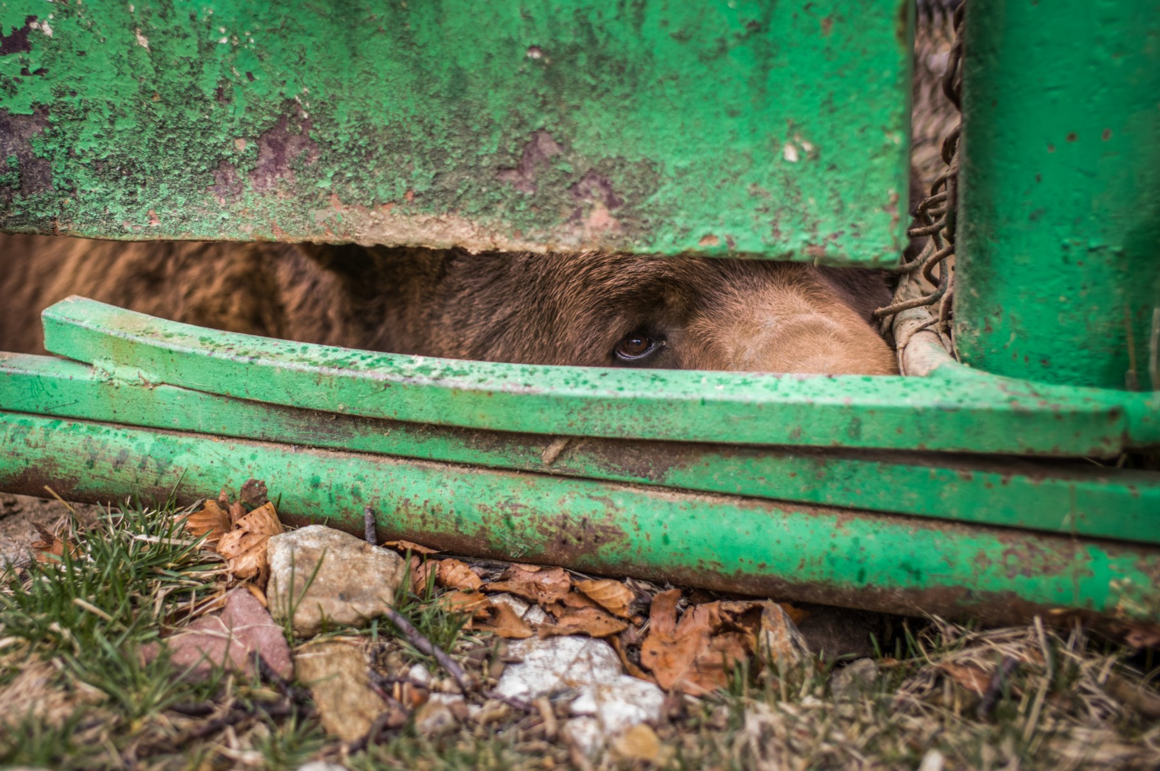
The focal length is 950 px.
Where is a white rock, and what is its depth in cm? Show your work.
Location: (588, 684)
Opposite edges: (508, 653), (659, 720)
Size in the image = sqrt((659 - 508)^2 + (720 - 653)^2) = 165 px
Real size ≈ 10.4 cm
Distance = focal length * real size / size in the image = 950 * 10.4 / 165 = 59.9 cm
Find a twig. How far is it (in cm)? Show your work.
Location: (429, 648)
Opposite edges: (386, 608), (470, 686)
Size in the image = sqrt((470 - 386)^2 + (686 - 608)^2) = 115 px
Real size ≈ 7.3 cm
Distance = focal length * real size / size in the image = 950 * 7.3 / 115 = 60.3 cm
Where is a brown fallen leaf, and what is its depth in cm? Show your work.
Location: (697, 642)
Opposite edges: (640, 661), (759, 623)
Size in the image = sqrt((759 - 640)^2 + (661 - 623)^2) = 125 px
Real size ≈ 8.3 cm
Distance = focal length * real size / size in the image = 950 * 8.3 / 125 = 63.1 cm
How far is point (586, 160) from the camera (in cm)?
59.0
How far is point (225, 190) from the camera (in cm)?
66.6
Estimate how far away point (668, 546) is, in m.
0.64
